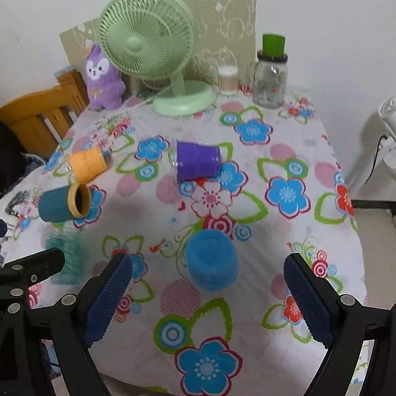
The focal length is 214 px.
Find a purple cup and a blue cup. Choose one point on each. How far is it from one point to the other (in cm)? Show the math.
Purple cup: pixel (196, 165), depth ~ 34.0 cm
Blue cup: pixel (211, 260), depth ~ 22.0 cm
Offset in the image plane ~ 12.0 cm
Depth offset = 34.0 - 22.0 = 12.0 cm
Straight-line distance = sqrt(offset in the image plane**2 + depth offset**2) = sqrt(12.0**2 + 12.0**2) = 17.0 cm
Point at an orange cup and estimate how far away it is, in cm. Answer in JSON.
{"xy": [86, 163], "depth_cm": 37.0}
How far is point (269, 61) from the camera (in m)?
0.391
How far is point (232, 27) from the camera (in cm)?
43.7
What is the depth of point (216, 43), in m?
0.481
